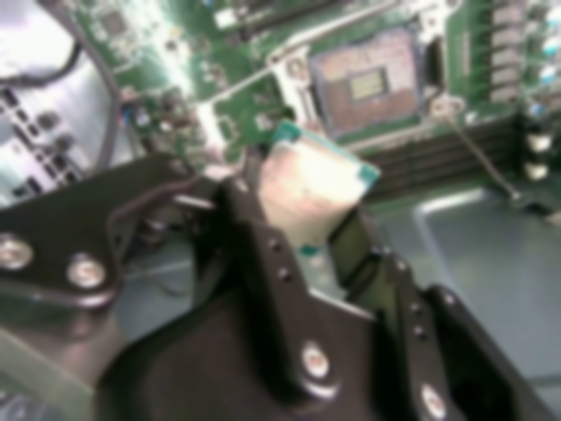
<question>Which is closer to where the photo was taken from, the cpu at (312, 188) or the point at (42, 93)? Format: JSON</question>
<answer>{"answer": "cpu at (312, 188)"}</answer>
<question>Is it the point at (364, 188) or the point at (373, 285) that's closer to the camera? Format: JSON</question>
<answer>{"answer": "point at (373, 285)"}</answer>
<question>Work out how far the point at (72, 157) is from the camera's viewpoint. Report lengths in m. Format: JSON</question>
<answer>{"answer_m": 0.242}</answer>
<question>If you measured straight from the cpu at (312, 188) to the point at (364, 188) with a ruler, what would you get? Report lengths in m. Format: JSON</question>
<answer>{"answer_m": 0.022}</answer>
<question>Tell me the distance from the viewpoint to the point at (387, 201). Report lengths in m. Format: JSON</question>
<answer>{"answer_m": 0.242}</answer>
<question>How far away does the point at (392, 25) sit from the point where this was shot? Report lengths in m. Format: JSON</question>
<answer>{"answer_m": 0.178}</answer>
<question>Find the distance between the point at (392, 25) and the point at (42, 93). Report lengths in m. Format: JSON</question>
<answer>{"answer_m": 0.212}</answer>
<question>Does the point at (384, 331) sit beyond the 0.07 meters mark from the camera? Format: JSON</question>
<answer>{"answer": true}</answer>
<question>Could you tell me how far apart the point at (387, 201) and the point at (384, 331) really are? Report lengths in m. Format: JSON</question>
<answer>{"answer_m": 0.163}</answer>
